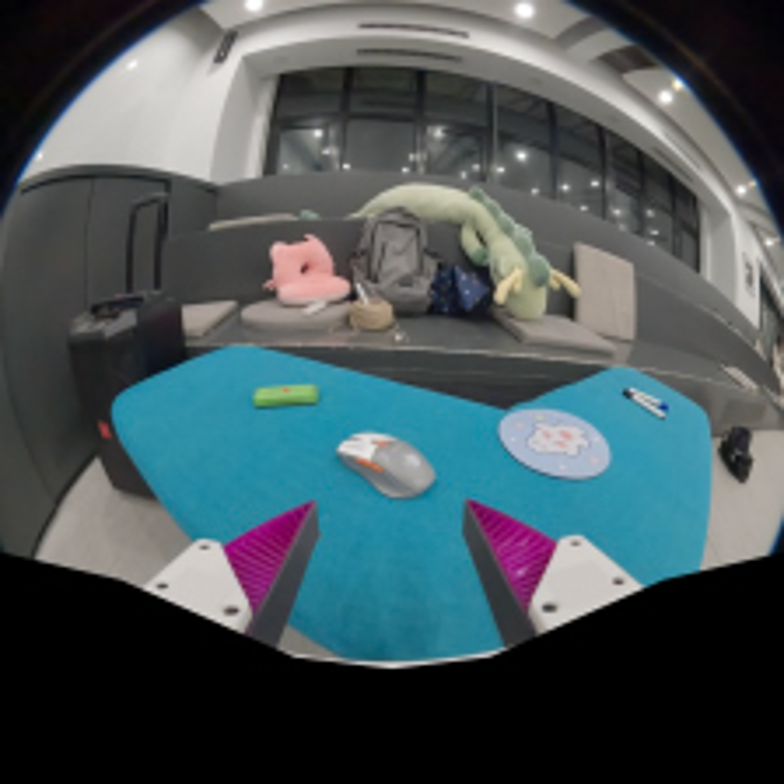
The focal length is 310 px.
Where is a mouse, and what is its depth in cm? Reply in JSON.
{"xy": [393, 467], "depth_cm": 33.6}
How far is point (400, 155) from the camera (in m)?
2.16
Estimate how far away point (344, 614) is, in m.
0.20
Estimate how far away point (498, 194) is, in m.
1.57
